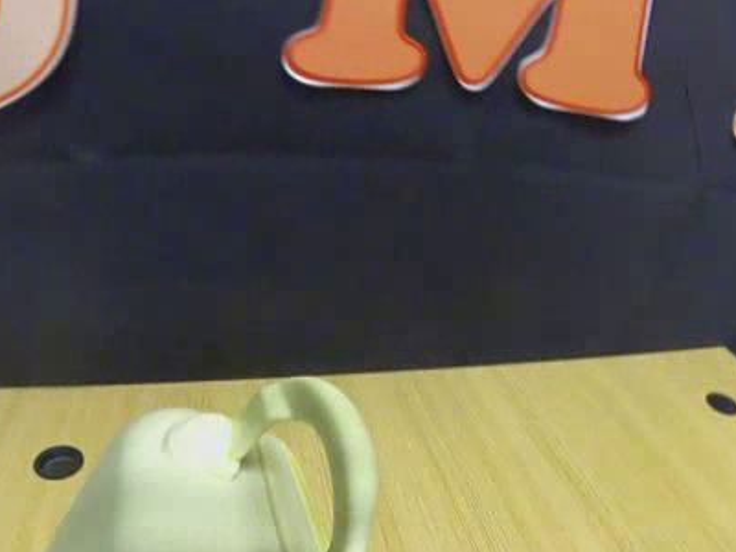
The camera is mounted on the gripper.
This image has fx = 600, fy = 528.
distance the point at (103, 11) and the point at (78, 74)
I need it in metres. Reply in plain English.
Going straight from the point at (103, 11) to the point at (78, 74) covers 0.068m.
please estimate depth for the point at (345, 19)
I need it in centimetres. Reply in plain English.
Looking through the camera, the point at (345, 19) is about 44.9cm away.
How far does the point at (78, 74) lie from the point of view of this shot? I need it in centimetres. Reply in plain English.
The point at (78, 74) lies at roughly 44.2cm from the camera.
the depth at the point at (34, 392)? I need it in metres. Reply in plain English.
The camera sees the point at (34, 392) at a depth of 0.585m.
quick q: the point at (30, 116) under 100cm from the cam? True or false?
True.
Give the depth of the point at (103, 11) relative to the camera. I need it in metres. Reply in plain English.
Measured from the camera, the point at (103, 11) is 0.416m away.
